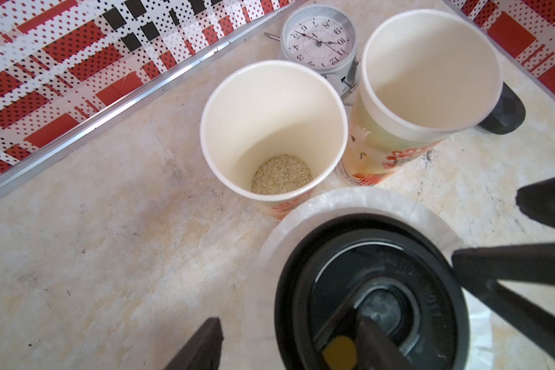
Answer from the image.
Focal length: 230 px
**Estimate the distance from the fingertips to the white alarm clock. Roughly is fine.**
Approximately 0.34 meters.

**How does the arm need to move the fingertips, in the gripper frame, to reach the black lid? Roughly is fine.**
Head 0.04 meters right, 0.01 meters up and 0.01 meters forward.

